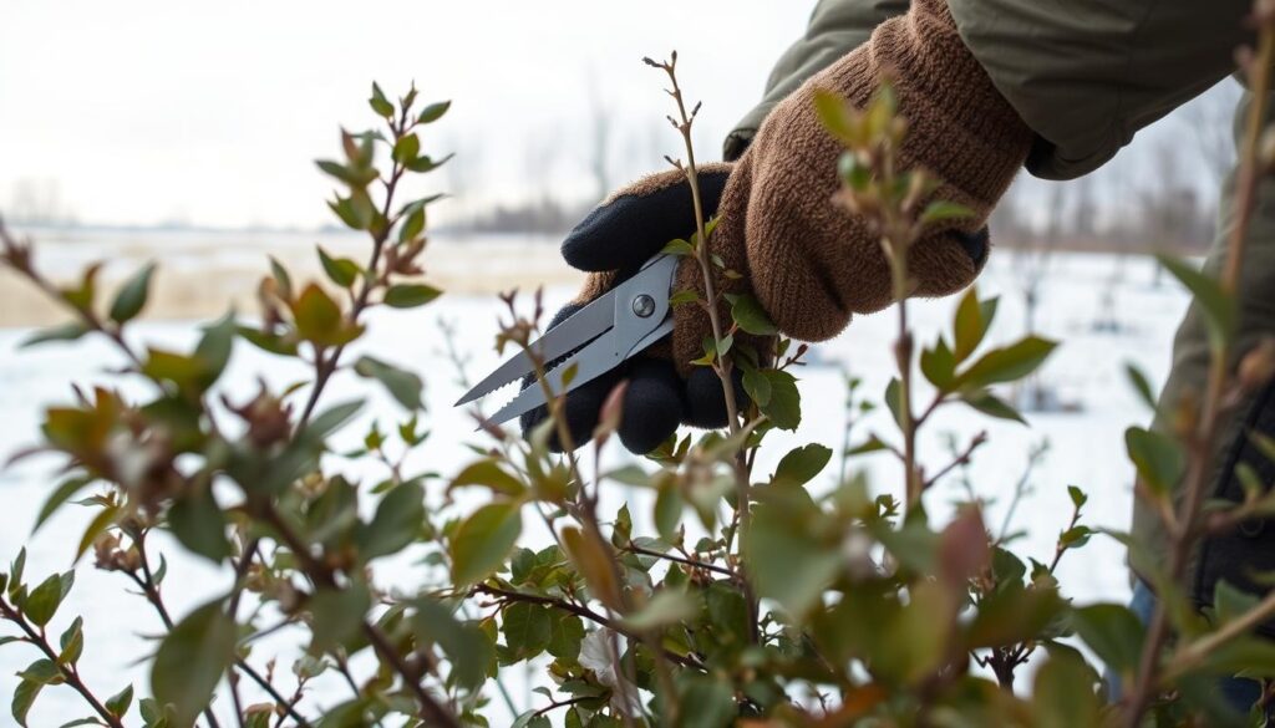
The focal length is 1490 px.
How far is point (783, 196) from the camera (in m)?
0.674
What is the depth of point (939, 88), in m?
0.652
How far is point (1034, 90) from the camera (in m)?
0.625
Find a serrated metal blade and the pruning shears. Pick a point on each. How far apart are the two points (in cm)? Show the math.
Serrated metal blade: at (549, 346), depth ≈ 70.1 cm
Pruning shears: at (589, 339), depth ≈ 69.5 cm
Offset across the image ≈ 1.9 cm
Depth offset = 70.1 - 69.5 = 0.6 cm
Total distance = sqrt(offset across the image^2 + depth offset^2) = sqrt(1.9^2 + 0.6^2) = 2.0 cm
